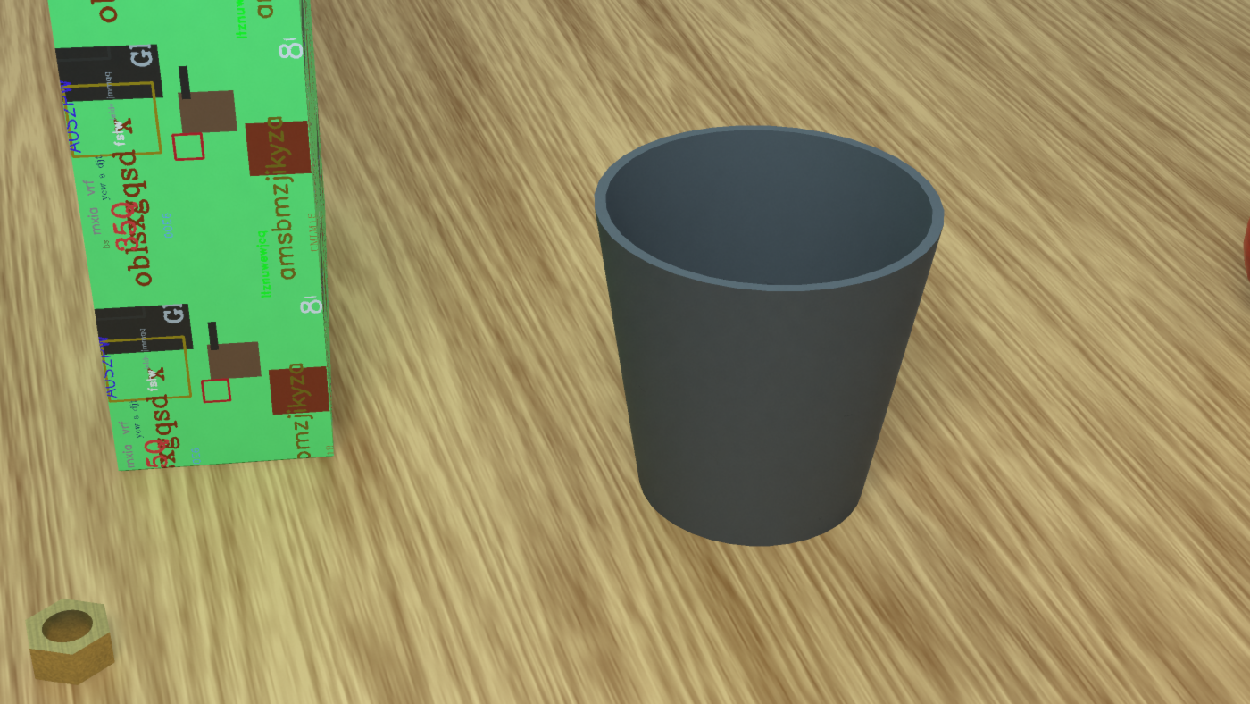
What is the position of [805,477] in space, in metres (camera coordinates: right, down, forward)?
(0.048, 0.033, 0.512)

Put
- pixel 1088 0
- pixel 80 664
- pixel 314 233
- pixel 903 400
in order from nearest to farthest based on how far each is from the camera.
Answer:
pixel 80 664
pixel 314 233
pixel 903 400
pixel 1088 0

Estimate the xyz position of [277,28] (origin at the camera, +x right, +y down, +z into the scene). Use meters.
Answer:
(-0.087, -0.081, 0.485)

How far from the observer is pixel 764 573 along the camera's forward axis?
0.517m

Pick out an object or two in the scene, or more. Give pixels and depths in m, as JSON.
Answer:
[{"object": "nut", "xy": [70, 641], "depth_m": 0.474}]

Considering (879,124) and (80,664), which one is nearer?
(80,664)

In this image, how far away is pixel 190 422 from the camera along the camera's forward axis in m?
0.544

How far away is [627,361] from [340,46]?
1.106 ft

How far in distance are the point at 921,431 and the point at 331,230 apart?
223 millimetres

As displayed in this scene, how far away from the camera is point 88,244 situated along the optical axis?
510 millimetres

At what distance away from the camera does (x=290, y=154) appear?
0.504 m

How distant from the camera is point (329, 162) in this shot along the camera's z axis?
0.714 metres

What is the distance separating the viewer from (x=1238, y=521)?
540 millimetres

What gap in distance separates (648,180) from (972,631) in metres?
0.149

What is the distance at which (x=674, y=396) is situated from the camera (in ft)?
1.645

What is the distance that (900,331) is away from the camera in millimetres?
498

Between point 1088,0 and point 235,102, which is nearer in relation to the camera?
point 235,102

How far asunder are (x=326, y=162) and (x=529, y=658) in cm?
28.4
